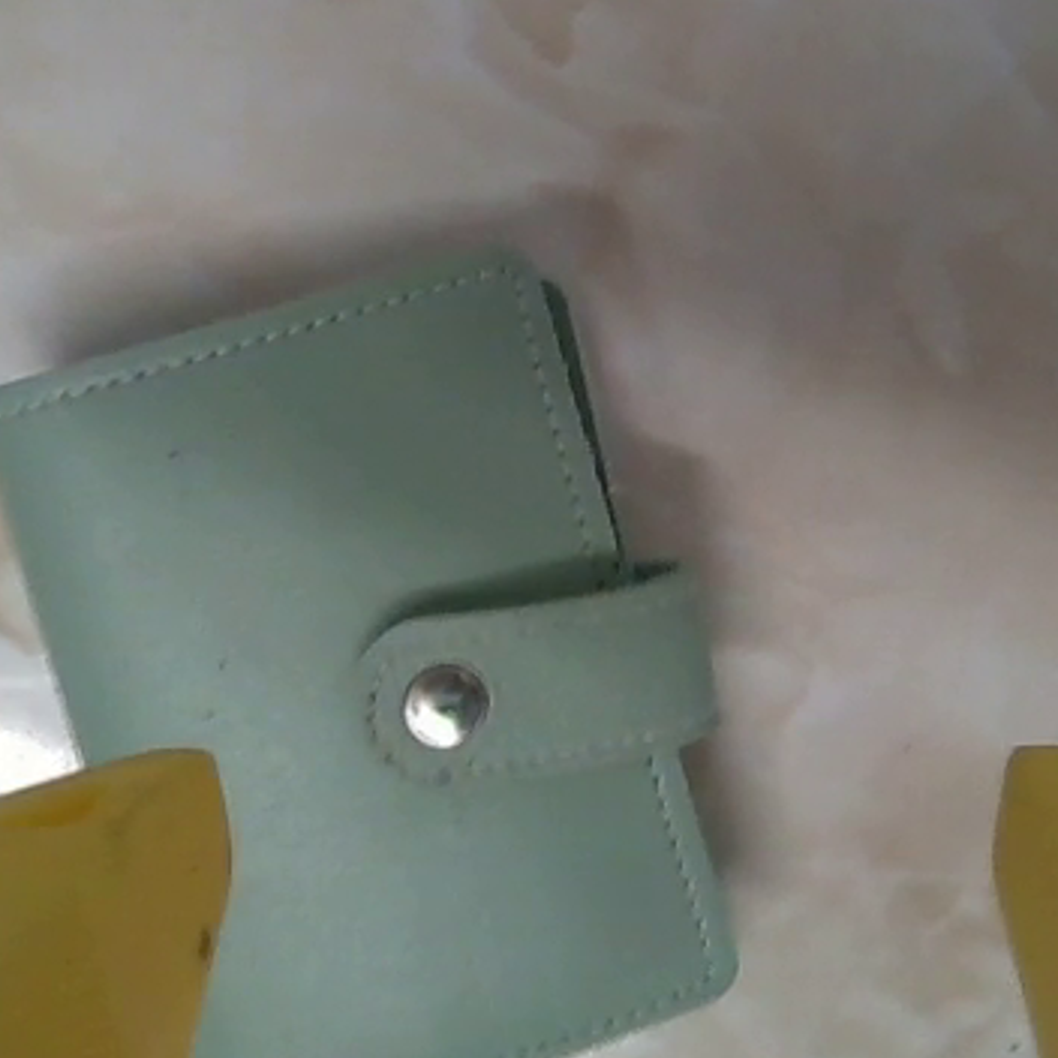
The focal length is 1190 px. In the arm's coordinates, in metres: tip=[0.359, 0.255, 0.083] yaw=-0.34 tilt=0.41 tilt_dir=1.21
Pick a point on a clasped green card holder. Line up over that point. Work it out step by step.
Clasped green card holder: at (350, 677)
Where the gripper would land: (603, 627)
Error right in the image: about -0.031 m
Error up in the image: about -0.007 m
Image right, in the arm's axes = (cos(yaw), sin(yaw)) = (cos(-0.34), sin(-0.34)) = (0.943, -0.333)
Image up, in the arm's axes = (-sin(yaw), cos(yaw)) = (0.333, 0.943)
Move = error right * image right + error up * image up = -0.031 * (0.943, -0.333) + (-0.007) * (0.333, 0.943) = (-0.032, 0.004) m
New position = tip + move = (0.359, 0.255) + (-0.032, 0.004) = (0.327, 0.259) m
Length of the move = sqrt((-0.032)^2 + 0.004^2) = 0.032 m
Already lined up (within 0.02 m)? 0.032 >= 0.02, so no
